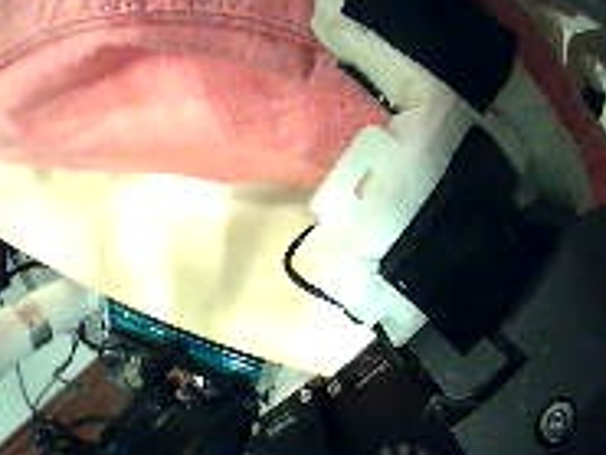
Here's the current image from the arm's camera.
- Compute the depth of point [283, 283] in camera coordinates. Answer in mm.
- about 267 millimeters
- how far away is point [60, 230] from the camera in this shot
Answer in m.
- about 0.280 meters
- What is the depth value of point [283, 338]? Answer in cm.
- about 28.5 centimeters
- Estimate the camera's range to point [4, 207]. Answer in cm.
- about 28.3 centimeters
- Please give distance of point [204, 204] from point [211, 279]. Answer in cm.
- about 9.1 centimeters
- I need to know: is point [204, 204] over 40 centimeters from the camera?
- no
